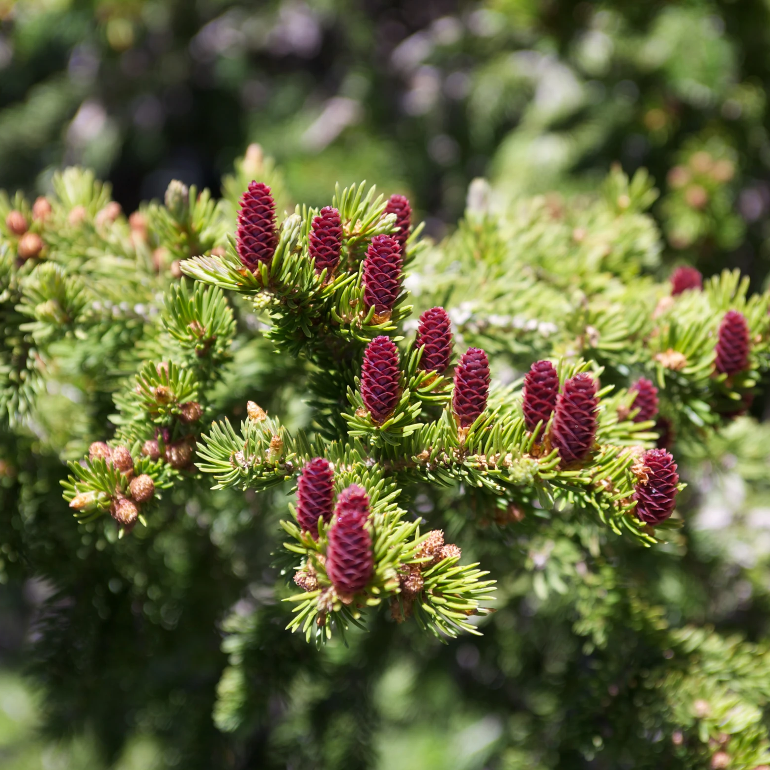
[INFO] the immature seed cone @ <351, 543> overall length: 3 cm
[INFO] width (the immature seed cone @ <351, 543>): 1 cm
